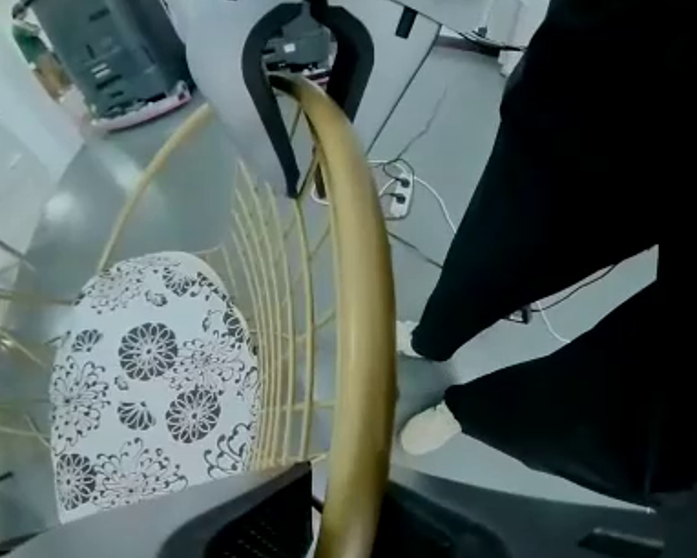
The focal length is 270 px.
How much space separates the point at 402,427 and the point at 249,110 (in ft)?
2.803

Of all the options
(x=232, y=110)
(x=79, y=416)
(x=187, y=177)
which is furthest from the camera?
(x=187, y=177)

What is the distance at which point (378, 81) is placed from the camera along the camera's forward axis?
0.115m

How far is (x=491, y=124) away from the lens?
138.9cm

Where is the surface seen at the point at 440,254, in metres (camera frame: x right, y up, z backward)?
(0.333, 0.094, -1.000)

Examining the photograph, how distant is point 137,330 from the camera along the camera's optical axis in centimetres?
33.3

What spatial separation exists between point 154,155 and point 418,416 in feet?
5.646

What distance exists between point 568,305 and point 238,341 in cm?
117.3

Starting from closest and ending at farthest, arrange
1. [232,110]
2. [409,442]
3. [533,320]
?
[232,110] < [409,442] < [533,320]

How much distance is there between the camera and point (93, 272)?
95.6 cm

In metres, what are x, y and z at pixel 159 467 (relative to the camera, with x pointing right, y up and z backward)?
(-0.234, -0.228, -0.244)

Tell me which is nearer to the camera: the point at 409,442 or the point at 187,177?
the point at 409,442

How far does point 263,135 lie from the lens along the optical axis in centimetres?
11.7

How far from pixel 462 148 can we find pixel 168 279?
4.496 feet

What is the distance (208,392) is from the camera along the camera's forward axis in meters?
0.299

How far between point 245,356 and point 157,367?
138mm

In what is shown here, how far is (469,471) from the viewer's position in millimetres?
692

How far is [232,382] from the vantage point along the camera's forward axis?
0.304m

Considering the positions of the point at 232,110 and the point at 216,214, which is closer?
the point at 232,110

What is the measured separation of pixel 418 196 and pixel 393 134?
40.8cm

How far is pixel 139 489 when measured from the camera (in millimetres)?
219

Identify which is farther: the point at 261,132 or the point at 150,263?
the point at 150,263

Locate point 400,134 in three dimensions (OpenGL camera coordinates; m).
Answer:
(0.255, 0.703, -1.297)
